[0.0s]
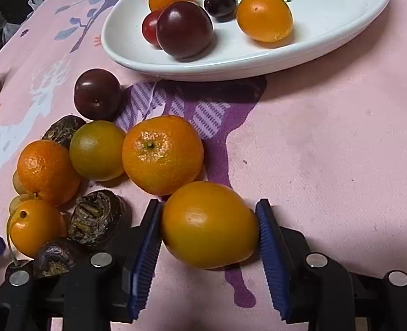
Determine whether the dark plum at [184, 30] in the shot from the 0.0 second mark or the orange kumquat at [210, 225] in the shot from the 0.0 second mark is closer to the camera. The orange kumquat, I think.
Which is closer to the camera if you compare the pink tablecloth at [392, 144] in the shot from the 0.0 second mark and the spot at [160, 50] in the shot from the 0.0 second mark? The pink tablecloth at [392, 144] in the shot from the 0.0 second mark is closest.
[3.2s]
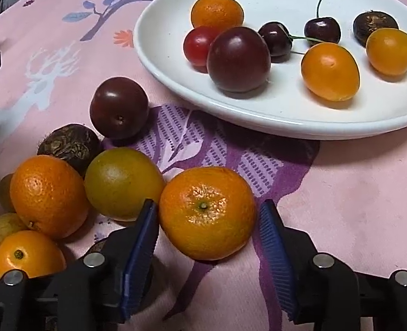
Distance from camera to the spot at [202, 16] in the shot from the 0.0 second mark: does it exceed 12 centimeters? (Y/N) Y
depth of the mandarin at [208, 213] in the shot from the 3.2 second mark About 11.1 centimeters.
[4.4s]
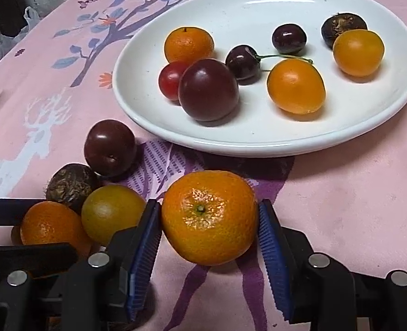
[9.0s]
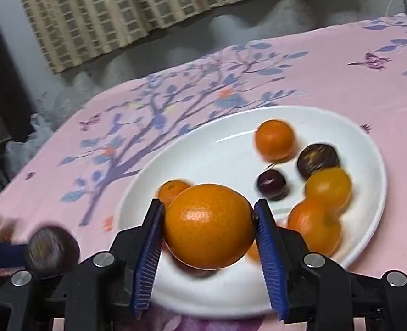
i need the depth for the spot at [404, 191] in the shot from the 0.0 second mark About 10.4 centimeters.
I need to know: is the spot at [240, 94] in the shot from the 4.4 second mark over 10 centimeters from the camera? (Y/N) Y
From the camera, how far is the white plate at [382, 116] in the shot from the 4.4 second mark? Depth: 12.6 centimeters.
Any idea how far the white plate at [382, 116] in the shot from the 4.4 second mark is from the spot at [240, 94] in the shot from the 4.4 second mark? Roughly 10.8 centimeters in a straight line.
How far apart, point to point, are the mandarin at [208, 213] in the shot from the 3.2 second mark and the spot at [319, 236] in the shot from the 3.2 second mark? That's roughly 5.7 centimeters.
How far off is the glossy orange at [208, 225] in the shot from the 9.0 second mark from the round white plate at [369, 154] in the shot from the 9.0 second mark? Roughly 18.4 centimeters.
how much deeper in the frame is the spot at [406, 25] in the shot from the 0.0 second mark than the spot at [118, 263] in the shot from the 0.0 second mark 6.3 centimeters more distance.
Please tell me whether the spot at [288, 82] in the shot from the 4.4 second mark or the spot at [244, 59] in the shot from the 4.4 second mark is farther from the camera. My answer is the spot at [244, 59] in the shot from the 4.4 second mark.
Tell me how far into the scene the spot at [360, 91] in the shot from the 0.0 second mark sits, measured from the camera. The camera is 13.8 centimeters from the spot at [360, 91] in the shot from the 0.0 second mark.
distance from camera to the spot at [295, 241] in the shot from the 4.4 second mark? Somewhere near 9.3 centimeters.
